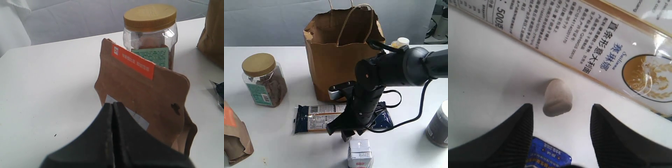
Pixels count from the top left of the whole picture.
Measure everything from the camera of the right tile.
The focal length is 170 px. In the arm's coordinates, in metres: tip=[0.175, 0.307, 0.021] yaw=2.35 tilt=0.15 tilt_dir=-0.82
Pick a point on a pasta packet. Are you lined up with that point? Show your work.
Pasta packet: pixel (588, 46)
Where the gripper would land: (566, 102)
Error right in the image ≈ 0.014 m
Error up in the image ≈ 0.052 m
Image right, in the arm's axes = (cos(yaw), sin(yaw)) = (cos(2.35), sin(2.35)) = (-0.703, 0.711)
Image up, in the arm's axes = (-sin(yaw), cos(yaw)) = (-0.711, -0.703)
Move = error right · image right + error up · image up = 0.014 · (-0.703, 0.711) + 0.052 · (-0.711, -0.703) = (-0.047, -0.027) m
New position = tip + move = (0.175, 0.307) + (-0.047, -0.027) = (0.128, 0.280) m
Distance to move = √((-0.047)² + (-0.027)²) = 0.054 m
Lined up (within 0.02 m)? 0.054 ≥ 0.02, so no
